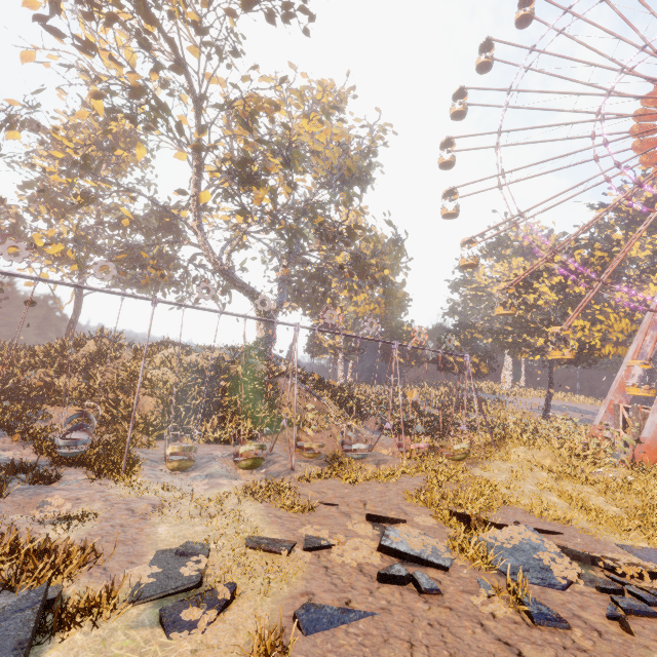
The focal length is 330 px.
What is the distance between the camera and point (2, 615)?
428cm

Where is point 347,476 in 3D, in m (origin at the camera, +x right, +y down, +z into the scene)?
(0.71, 5.55, 12.29)

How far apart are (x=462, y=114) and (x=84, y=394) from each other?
4026cm

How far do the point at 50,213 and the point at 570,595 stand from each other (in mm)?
46681

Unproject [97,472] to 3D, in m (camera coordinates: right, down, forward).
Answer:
(-7.57, 4.72, 10.74)

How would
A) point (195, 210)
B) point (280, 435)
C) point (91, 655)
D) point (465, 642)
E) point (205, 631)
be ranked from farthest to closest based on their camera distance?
1. point (195, 210)
2. point (280, 435)
3. point (465, 642)
4. point (205, 631)
5. point (91, 655)

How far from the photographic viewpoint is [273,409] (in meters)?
20.8

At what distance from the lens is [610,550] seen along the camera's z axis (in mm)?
9242

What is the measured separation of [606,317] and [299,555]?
39.1 meters

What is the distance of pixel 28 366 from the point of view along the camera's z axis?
2172 cm

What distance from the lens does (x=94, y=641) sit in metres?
4.59

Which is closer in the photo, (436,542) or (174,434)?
(436,542)

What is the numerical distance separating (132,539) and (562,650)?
833 centimetres

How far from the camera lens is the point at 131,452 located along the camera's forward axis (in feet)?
40.1

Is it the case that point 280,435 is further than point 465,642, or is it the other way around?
point 280,435

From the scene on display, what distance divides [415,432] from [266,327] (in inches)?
627

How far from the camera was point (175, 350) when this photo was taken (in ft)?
77.2

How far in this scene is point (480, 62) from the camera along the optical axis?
33.1 m

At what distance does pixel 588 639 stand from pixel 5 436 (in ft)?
62.0

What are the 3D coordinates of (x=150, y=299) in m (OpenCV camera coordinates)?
(-6.81, -1.12, 12.55)

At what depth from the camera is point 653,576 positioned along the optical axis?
790 centimetres

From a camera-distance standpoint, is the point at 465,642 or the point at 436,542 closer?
the point at 465,642

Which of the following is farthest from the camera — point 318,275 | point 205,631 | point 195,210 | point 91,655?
point 318,275
